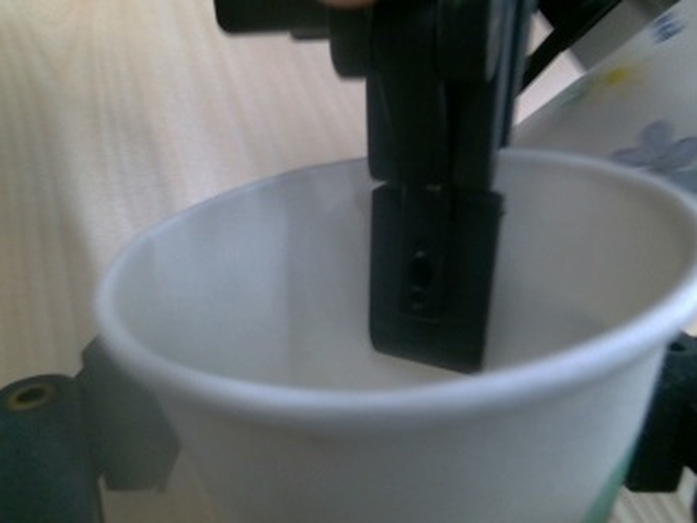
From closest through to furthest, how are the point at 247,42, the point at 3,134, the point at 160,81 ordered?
1. the point at 3,134
2. the point at 160,81
3. the point at 247,42

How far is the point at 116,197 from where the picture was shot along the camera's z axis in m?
0.16

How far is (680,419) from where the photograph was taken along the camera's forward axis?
2.69 inches

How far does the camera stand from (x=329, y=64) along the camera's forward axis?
277mm

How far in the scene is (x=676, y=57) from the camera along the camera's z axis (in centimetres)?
13.3

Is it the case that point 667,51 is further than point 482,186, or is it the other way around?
point 667,51

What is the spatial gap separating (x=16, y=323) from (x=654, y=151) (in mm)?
187

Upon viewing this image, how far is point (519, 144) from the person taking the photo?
0.554 feet

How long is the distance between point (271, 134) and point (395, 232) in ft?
0.54

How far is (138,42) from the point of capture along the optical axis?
0.678 ft

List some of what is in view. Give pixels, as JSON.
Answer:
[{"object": "white paper cup", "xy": [284, 303]}]

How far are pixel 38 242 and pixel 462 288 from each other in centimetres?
13.2

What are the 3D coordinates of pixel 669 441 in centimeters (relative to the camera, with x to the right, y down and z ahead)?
(4.6, 2.6, 6.9)

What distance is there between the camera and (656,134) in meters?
0.14

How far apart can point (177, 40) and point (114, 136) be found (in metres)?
0.07

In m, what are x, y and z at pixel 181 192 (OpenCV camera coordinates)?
(-0.064, -0.026, 0.178)

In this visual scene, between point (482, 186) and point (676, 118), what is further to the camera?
point (676, 118)

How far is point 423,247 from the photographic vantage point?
0.07 meters
